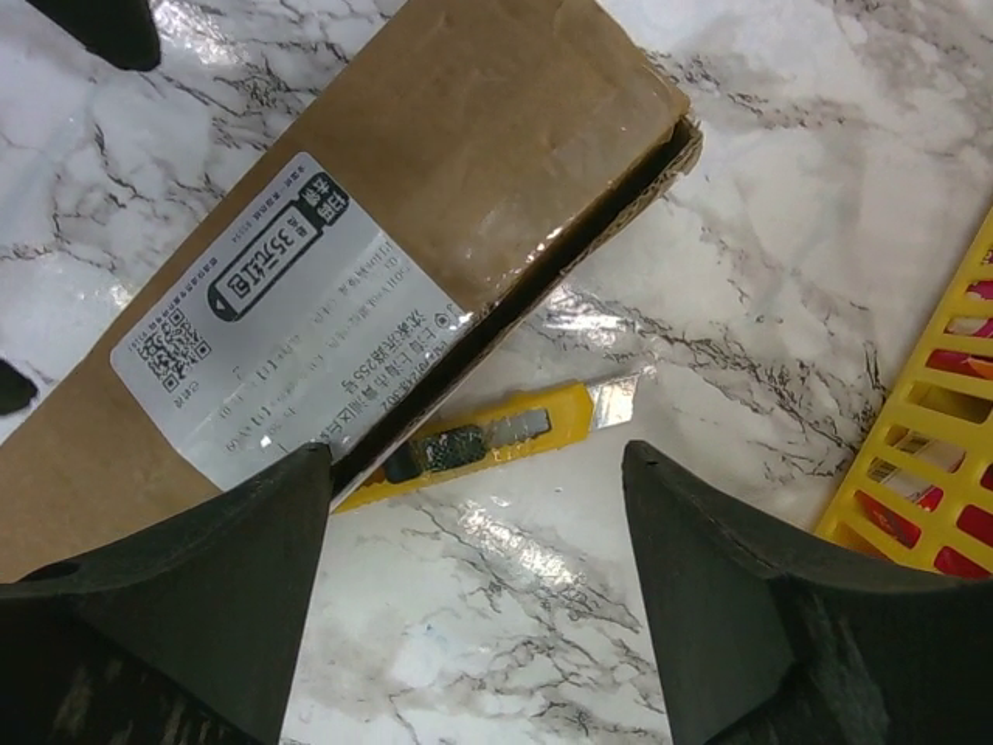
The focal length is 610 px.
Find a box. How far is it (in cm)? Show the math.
Pixel: (466, 157)
Edges: (218, 208), (423, 421)
Apparent span = sqrt((423 - 218)**2 + (421 - 208)**2) = 296 px
Physical span ~ 7.7 cm
Distance from the camera = focal length * physical span / apparent span = 610 * 7.7 / 296 = 15.9 cm
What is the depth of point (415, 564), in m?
0.251
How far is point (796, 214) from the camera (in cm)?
23.9
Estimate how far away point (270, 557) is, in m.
0.110
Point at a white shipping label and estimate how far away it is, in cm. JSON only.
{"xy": [280, 311], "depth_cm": 15.1}
